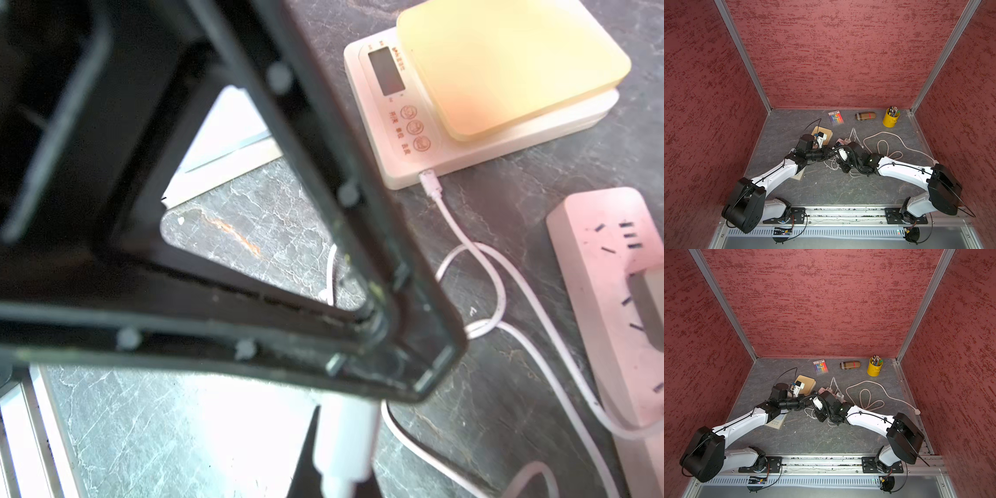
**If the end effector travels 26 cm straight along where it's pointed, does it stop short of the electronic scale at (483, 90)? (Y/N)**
N

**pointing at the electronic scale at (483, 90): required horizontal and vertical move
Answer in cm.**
11.1 cm right, 9.3 cm up

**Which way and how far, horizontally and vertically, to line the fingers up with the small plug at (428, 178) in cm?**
7.3 cm right, 4.0 cm up

